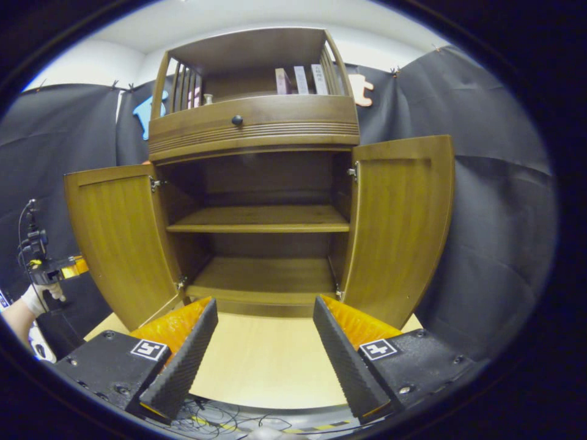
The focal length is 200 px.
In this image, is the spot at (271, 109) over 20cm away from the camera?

Yes.

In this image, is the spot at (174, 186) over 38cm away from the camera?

Yes.

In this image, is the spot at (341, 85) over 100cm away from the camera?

No.

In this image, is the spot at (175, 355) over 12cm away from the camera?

No.

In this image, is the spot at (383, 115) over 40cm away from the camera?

Yes.

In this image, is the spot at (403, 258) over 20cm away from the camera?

Yes.

